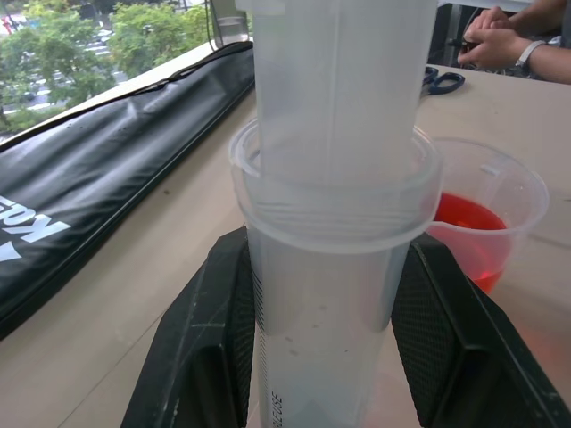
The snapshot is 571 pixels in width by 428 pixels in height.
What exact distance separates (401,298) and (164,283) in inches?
9.42

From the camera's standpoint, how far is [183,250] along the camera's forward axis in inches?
12.08

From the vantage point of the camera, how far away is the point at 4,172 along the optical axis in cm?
32.8

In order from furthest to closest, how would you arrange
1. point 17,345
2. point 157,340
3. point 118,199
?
1. point 118,199
2. point 17,345
3. point 157,340

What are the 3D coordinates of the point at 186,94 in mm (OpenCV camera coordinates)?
(-130, -161, 460)

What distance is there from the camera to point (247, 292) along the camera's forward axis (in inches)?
3.00

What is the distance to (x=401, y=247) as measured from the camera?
0.235 ft

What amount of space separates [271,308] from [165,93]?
0.449 meters

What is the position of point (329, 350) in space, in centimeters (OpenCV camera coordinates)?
(1.0, 3.2, 8.2)

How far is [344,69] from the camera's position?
6.0 centimetres

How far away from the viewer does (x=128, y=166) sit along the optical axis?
0.359 meters

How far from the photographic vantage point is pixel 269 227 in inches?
2.70

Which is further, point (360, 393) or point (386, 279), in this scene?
point (360, 393)

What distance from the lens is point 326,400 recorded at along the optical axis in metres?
0.092

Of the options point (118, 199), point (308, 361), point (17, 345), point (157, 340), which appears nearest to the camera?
point (157, 340)

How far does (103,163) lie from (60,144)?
64 mm

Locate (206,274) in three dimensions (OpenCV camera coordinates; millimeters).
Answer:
(-16, 11, 70)

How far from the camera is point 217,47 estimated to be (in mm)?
633

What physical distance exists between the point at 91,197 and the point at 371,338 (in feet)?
1.015

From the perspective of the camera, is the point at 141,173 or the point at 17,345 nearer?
the point at 17,345

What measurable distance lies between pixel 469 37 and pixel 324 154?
92.0 cm

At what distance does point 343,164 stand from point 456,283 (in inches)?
1.22

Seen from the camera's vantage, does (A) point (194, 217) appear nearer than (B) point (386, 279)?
No
